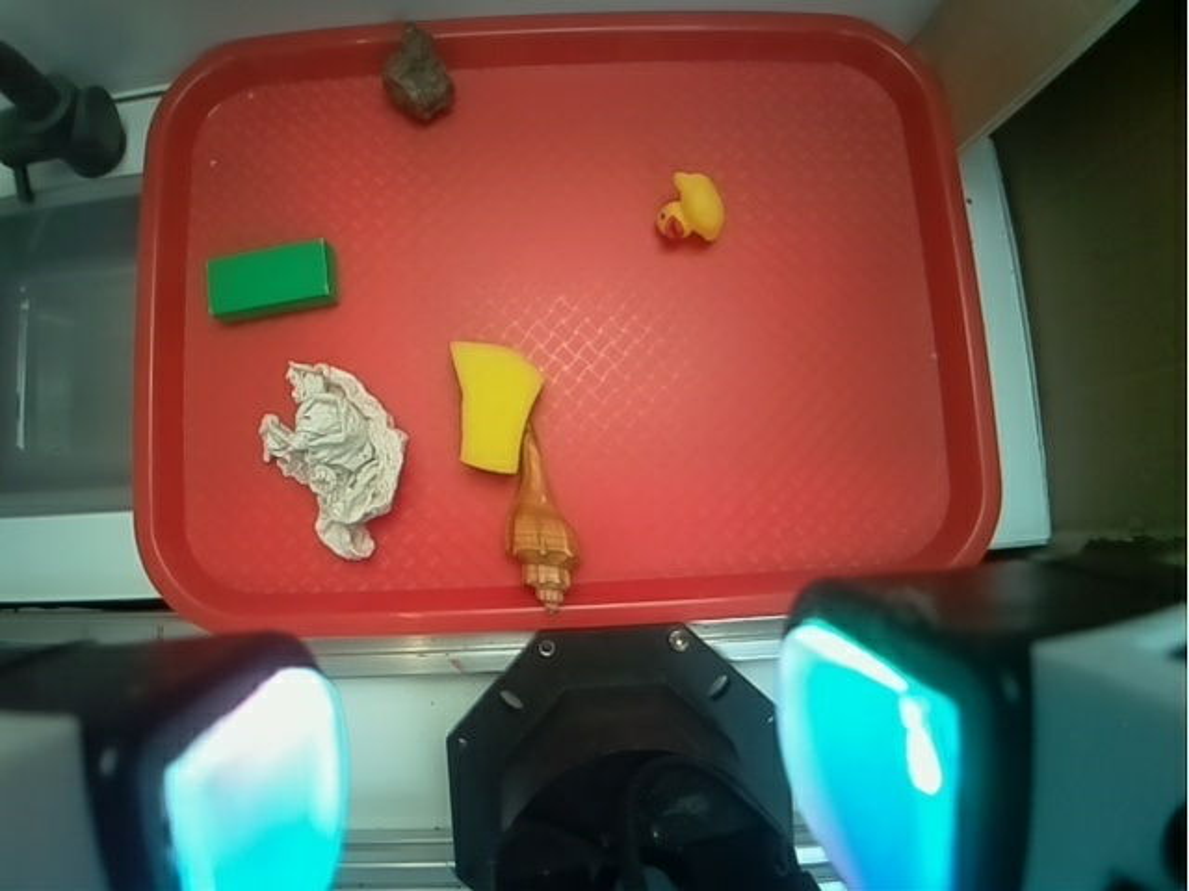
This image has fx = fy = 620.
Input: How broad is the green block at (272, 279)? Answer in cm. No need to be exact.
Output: approx. 3cm
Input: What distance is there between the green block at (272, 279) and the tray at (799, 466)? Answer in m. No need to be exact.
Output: approx. 0.28m
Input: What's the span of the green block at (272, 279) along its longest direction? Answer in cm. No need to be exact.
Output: approx. 7cm
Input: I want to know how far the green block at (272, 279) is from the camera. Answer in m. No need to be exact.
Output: approx. 0.30m
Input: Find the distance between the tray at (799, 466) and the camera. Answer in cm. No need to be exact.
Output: approx. 31cm
